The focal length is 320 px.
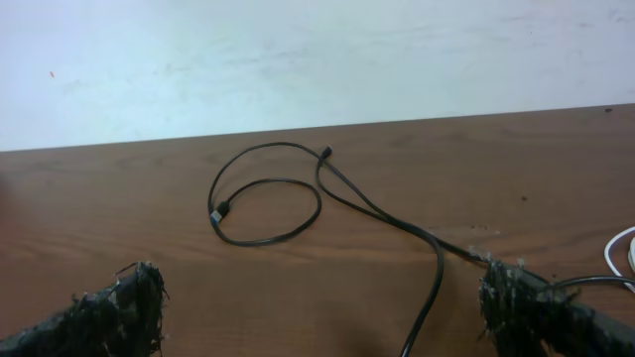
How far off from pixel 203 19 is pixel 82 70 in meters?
0.29

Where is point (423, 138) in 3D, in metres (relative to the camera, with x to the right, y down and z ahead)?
(0.175, -0.063, 0.520)

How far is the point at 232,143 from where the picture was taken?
620 millimetres

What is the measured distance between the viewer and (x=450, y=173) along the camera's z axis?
1.397ft

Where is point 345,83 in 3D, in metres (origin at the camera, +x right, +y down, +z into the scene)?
(0.054, -0.162, 0.558)

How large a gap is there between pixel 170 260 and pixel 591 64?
66.1 centimetres

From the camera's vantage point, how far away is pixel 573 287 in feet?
0.85

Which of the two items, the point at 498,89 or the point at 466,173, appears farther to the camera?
the point at 498,89

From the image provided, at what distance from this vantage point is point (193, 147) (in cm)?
63.5

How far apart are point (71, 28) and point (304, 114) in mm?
457

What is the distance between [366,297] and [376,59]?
392 millimetres

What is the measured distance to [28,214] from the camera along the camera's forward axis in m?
0.51

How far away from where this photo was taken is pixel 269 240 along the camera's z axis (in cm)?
36.4

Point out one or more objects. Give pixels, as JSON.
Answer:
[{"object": "black strand", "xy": [439, 262]}]

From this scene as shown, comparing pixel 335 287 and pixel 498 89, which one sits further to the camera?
pixel 498 89

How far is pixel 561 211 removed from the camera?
0.33 m

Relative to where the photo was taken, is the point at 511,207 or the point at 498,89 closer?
the point at 511,207

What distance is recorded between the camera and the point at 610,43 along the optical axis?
47.4cm
